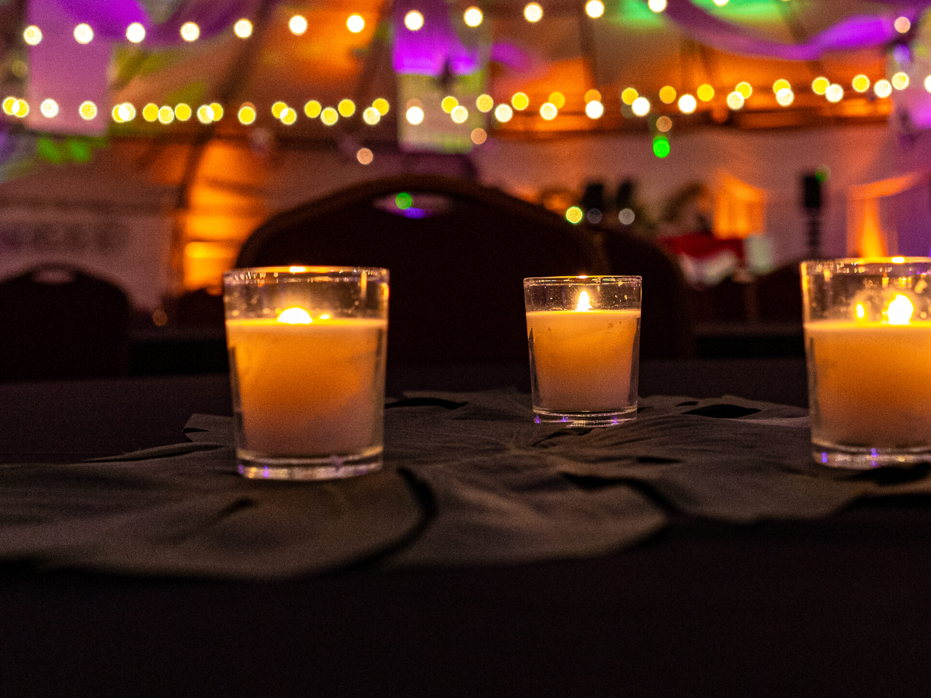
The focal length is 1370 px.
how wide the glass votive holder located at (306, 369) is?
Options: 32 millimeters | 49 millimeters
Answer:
49 millimeters
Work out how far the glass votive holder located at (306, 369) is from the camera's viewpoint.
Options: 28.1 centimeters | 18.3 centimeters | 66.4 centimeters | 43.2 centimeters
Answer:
43.2 centimeters
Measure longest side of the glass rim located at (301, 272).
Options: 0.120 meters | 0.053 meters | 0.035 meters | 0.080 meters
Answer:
0.053 meters
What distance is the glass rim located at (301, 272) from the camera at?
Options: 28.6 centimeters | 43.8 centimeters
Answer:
43.8 centimeters
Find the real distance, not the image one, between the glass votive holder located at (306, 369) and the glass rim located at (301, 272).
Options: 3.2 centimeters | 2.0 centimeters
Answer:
3.2 centimeters
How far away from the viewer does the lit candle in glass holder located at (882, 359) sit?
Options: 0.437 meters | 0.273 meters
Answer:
0.437 meters
